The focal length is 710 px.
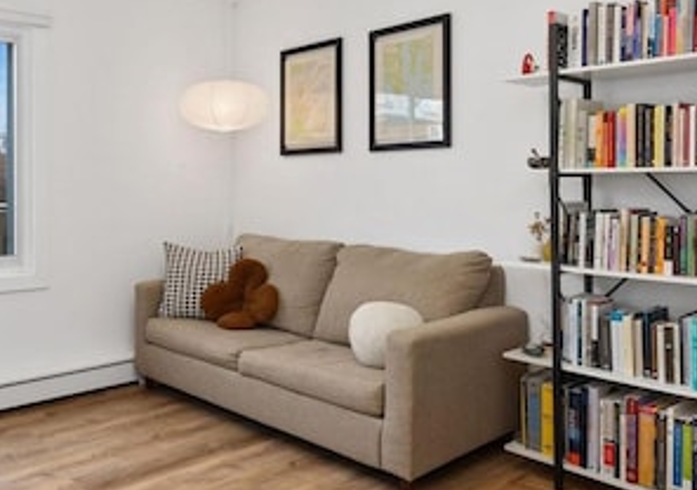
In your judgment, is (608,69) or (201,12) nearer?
(608,69)

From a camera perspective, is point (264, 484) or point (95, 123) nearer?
point (264, 484)

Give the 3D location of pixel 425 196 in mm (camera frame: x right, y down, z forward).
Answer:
(369, -252, 3715)

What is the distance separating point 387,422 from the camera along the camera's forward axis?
2.80 m

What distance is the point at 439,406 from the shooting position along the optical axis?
2.86m

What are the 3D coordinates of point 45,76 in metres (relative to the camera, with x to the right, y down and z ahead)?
(-1.67, -0.93, 3.65)

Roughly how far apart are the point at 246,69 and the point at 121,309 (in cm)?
174

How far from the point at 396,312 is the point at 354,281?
56 centimetres

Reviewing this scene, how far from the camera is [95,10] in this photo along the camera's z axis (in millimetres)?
3866

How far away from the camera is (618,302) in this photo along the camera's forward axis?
3089 millimetres

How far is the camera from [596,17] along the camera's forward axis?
2843 mm

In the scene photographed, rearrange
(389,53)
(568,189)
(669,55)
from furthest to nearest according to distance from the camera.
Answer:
(389,53), (568,189), (669,55)

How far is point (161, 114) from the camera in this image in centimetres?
422

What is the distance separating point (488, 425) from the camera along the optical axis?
315 centimetres

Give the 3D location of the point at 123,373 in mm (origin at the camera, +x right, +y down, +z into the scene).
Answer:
(-1352, 765, 4083)

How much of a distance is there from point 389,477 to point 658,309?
123cm

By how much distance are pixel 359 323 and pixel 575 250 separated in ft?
2.99

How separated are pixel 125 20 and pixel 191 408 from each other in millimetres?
2289

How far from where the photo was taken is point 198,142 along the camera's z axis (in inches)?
176

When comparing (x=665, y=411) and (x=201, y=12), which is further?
(x=201, y=12)

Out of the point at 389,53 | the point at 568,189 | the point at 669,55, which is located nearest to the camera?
the point at 669,55

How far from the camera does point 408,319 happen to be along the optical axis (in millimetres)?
3101

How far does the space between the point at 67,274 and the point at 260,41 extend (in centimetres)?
190
